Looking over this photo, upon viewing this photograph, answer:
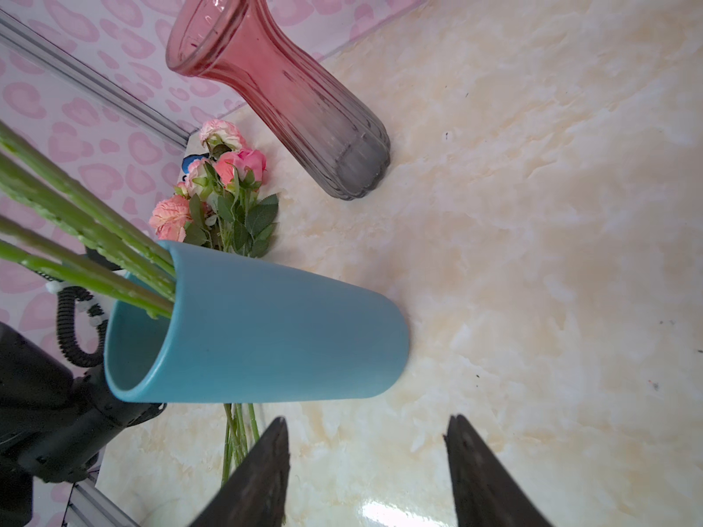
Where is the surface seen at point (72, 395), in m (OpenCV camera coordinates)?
(-0.208, 0.093, 0.230)

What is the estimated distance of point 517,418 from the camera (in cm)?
22.3

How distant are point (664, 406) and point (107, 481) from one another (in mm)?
778

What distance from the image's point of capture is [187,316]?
130 mm

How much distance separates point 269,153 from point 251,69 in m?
0.30

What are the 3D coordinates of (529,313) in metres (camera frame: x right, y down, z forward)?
(0.147, 0.039, 0.236)

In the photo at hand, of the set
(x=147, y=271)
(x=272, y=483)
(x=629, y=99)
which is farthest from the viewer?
(x=629, y=99)

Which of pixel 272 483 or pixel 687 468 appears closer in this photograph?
pixel 272 483

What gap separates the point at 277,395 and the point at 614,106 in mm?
340

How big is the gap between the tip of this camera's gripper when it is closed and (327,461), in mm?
257

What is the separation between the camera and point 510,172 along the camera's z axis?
0.28 m

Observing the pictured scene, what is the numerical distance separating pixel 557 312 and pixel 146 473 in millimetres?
613

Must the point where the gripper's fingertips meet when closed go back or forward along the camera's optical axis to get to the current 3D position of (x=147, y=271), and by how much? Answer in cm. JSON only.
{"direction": "forward", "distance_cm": 2.8}

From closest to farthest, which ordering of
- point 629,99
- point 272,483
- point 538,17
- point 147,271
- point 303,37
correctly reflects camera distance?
point 272,483 < point 147,271 < point 629,99 < point 538,17 < point 303,37

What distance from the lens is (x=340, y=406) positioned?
0.32 meters

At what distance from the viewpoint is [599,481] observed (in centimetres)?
18.8

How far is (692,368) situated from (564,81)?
0.24 meters

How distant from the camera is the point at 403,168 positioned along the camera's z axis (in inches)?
13.79

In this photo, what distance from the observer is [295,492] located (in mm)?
319

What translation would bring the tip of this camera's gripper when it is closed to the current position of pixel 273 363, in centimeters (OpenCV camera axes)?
(-4.6, 0.1, 7.0)

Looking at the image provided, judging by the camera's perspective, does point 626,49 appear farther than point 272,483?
Yes

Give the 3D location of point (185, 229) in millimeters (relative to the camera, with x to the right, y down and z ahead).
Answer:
(-251, -48, 461)

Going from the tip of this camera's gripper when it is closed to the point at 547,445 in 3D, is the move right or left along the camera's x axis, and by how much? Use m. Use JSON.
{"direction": "right", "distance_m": 0.140}

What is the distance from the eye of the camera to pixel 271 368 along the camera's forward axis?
0.16 metres

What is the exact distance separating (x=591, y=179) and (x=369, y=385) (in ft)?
0.81

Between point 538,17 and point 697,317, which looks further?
point 538,17

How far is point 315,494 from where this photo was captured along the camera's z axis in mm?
305
